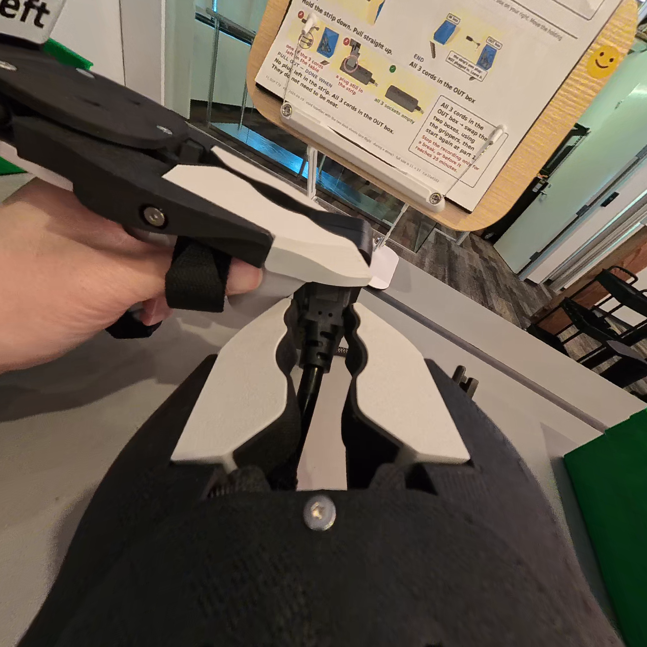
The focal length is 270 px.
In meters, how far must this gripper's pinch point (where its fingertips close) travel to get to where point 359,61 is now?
0.310

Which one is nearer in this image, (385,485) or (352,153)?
(385,485)

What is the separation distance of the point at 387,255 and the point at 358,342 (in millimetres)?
425

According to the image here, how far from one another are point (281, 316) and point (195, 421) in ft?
0.187

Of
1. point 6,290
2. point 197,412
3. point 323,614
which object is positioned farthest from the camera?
point 6,290

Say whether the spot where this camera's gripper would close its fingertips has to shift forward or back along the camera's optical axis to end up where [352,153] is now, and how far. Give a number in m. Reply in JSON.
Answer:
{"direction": "forward", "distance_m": 0.150}

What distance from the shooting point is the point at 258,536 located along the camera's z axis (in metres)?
0.047

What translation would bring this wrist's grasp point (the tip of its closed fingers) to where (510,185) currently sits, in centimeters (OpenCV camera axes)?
(20.3, -14.3, 14.8)

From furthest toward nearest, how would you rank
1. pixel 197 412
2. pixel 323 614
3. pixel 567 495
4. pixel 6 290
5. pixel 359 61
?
pixel 359 61, pixel 567 495, pixel 6 290, pixel 197 412, pixel 323 614

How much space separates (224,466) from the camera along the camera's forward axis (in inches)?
2.47

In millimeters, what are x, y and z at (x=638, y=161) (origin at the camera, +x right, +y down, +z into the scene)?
(3188, -1639, 2748)

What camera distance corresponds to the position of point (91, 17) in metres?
2.131

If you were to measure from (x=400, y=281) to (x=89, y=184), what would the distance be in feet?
1.372

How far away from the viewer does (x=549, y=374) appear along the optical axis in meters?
0.427

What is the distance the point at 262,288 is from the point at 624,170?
4496mm

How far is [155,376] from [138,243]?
0.117m

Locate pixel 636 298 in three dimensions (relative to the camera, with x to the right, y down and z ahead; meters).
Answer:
(1.888, -0.154, 1.640)

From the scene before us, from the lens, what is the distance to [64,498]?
13.3cm

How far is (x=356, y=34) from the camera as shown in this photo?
28.3cm

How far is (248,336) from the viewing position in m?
0.105

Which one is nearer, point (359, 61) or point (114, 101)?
point (114, 101)

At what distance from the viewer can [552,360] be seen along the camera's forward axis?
18.56 inches

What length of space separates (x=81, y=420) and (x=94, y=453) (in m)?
0.022

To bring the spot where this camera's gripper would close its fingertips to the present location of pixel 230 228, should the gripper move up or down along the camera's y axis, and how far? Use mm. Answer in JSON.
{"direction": "up", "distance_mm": 26}

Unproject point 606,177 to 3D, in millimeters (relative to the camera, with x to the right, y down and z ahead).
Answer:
(3137, -1616, 3010)

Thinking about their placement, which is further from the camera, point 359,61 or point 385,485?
point 359,61

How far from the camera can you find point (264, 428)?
70 mm
